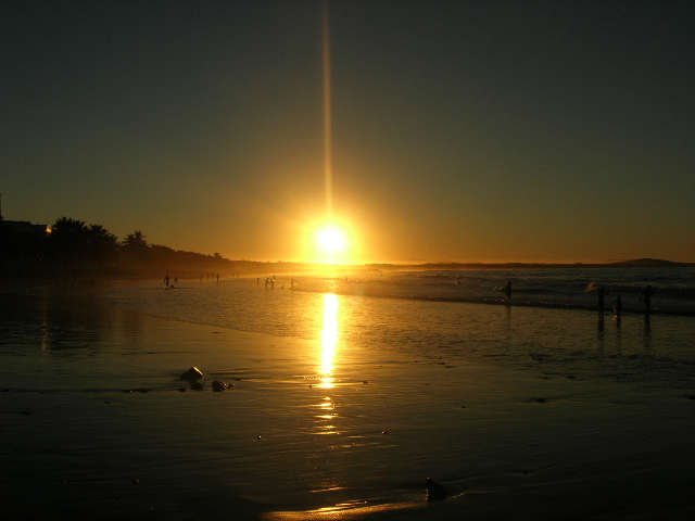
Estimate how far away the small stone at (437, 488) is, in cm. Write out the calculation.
Edges: (430, 477), (430, 501)
Actual span ≈ 24.5 cm
Span in pixels = 501 - 477 = 24 px
Focal length ≈ 580 px
Distance = focal length * actual span / span in pixels = 580 * 24.5 / 24 = 592.1 cm
